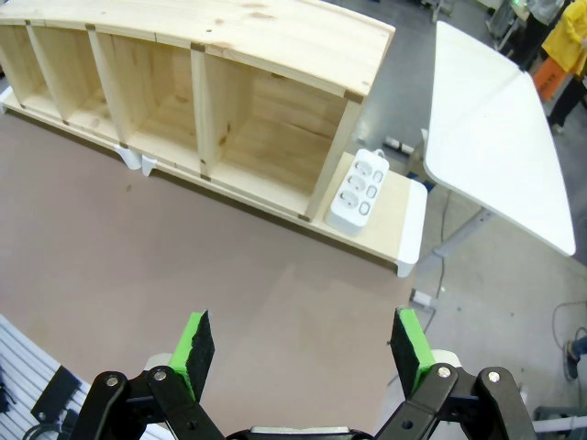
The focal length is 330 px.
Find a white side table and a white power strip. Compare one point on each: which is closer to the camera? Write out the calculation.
White side table: at (496, 137), depth ≈ 93.6 cm
White power strip: at (358, 192), depth ≈ 58.5 cm
Depths: 58.5 < 93.6
Answer: white power strip
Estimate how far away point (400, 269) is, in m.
0.605
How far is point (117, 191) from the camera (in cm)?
59.7
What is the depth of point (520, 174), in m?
0.871
